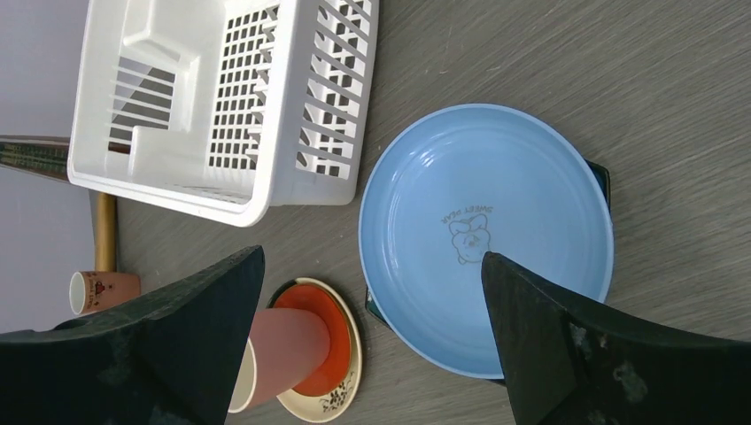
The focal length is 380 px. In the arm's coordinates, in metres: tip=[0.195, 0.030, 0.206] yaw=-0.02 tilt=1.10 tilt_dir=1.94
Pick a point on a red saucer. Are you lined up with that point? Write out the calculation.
Red saucer: at (304, 297)
Going straight down, the gripper lands at: (520, 252)
Offset right in the picture ≈ -0.225 m
Offset up in the picture ≈ -0.052 m
Picture right, in the arm's axes = (cos(yaw), sin(yaw)) = (cos(-0.02), sin(-0.02)) = (1.000, -0.020)
Picture up, in the arm's axes = (-sin(yaw), cos(yaw)) = (0.020, 1.000)
Move = offset right × picture right + offset up × picture up = -0.225 × (1.000, -0.020) + (-0.052) × (0.020, 1.000) = (-0.226, -0.048) m
New position = tip + move = (0.195, 0.030) + (-0.226, -0.048) = (-0.031, -0.018) m
Distance to move = √((-0.226)² + (-0.048)²) = 0.231 m
Lined up (within 0.02 m)? 0.231 ≥ 0.02, so no
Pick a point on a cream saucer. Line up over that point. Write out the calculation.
Cream saucer: at (316, 409)
Going straight down, the gripper lands at: (520, 252)
Offset right in the picture ≈ -0.209 m
Offset up in the picture ≈ -0.169 m
Picture right, in the arm's axes = (cos(yaw), sin(yaw)) = (cos(-0.02), sin(-0.02)) = (1.000, -0.020)
Picture up, in the arm's axes = (-sin(yaw), cos(yaw)) = (0.020, 1.000)
Move = offset right × picture right + offset up × picture up = -0.209 × (1.000, -0.020) + (-0.169) × (0.020, 1.000) = (-0.212, -0.165) m
New position = tip + move = (0.195, 0.030) + (-0.212, -0.165) = (-0.017, -0.135) m
Distance to move = √((-0.212)² + (-0.165)²) = 0.269 m
Already lined up (within 0.02 m)? 0.269 ≥ 0.02, so no
